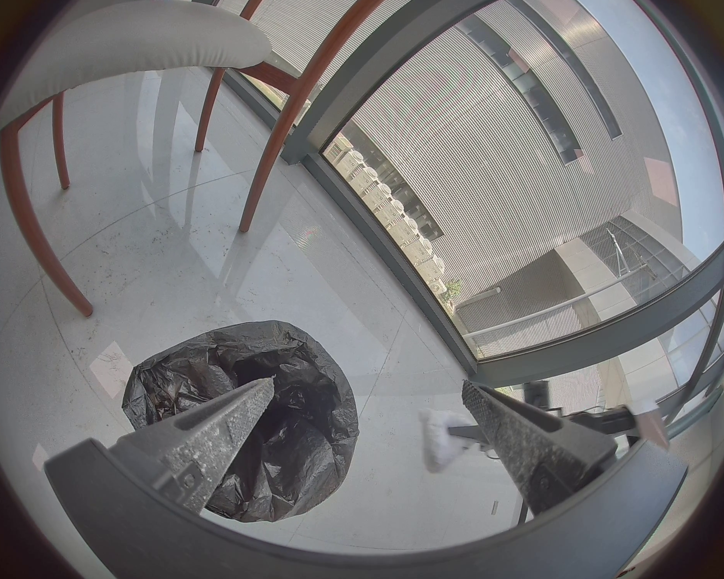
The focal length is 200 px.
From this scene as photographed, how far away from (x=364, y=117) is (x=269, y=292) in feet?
2.284

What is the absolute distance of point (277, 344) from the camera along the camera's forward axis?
22.0cm

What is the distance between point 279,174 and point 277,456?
0.822 metres

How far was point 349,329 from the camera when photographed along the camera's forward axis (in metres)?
0.633

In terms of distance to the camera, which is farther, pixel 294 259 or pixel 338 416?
pixel 294 259

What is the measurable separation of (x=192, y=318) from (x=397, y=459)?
73.0cm

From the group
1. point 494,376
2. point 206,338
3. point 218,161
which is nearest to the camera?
point 206,338

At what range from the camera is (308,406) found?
24.6 centimetres

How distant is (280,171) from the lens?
669mm

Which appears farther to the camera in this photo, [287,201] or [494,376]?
[494,376]

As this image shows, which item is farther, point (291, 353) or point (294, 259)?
point (294, 259)

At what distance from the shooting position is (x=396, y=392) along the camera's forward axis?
2.178ft

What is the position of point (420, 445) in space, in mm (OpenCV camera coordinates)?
(224, 598, 635)

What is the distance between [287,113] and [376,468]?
0.867m

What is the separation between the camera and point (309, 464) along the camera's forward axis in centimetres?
19.1

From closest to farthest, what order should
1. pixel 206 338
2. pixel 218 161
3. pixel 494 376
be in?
pixel 206 338, pixel 218 161, pixel 494 376

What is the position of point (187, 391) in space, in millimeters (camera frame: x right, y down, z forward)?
(-167, 98, 141)

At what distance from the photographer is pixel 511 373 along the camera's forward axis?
834 millimetres

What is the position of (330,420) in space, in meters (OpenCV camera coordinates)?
(-0.040, 0.168, 0.229)

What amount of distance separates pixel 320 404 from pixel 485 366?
1.089 m

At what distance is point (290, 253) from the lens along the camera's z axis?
22.85 inches

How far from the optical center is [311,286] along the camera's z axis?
593 mm

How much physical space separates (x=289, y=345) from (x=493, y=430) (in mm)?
215
